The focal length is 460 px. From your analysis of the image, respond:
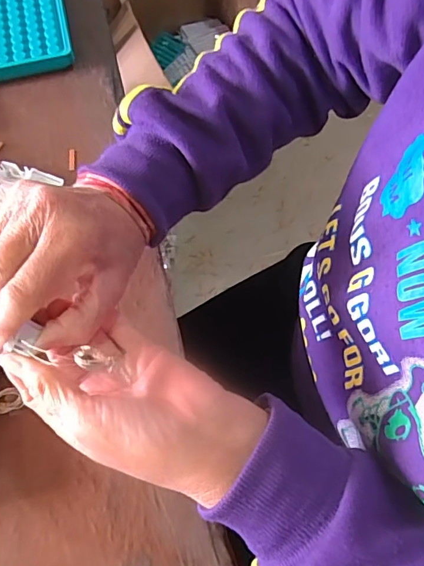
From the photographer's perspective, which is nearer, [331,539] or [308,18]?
[331,539]

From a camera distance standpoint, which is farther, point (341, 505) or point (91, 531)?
point (91, 531)

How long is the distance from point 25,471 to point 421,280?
0.904 ft

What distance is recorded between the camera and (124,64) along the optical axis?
4.111ft

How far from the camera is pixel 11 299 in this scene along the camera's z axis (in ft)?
0.727

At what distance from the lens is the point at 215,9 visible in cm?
141.5

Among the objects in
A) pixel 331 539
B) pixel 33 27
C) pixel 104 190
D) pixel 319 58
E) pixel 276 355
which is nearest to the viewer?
pixel 331 539

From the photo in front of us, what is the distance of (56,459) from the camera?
0.312 metres

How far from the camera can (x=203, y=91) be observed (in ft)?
1.016

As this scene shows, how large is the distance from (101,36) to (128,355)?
35.9cm

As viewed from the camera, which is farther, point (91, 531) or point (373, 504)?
point (91, 531)

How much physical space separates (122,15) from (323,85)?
1.172 meters

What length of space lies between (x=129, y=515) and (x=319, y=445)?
13.8cm

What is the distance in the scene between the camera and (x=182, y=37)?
4.647 ft

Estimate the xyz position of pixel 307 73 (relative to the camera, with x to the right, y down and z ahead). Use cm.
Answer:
(6.6, -14.3, 31.9)

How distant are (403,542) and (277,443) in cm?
7.6

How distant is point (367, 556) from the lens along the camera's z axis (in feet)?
0.685

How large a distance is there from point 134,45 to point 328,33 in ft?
3.680

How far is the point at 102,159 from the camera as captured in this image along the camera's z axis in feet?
0.993

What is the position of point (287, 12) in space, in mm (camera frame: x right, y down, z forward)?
(51, -183, 318)

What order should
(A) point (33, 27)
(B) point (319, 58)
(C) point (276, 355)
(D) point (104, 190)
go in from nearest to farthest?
(D) point (104, 190), (B) point (319, 58), (A) point (33, 27), (C) point (276, 355)

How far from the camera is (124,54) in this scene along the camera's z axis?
49.44 inches

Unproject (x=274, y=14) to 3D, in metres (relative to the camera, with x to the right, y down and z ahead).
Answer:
(0.043, -0.183, 0.321)
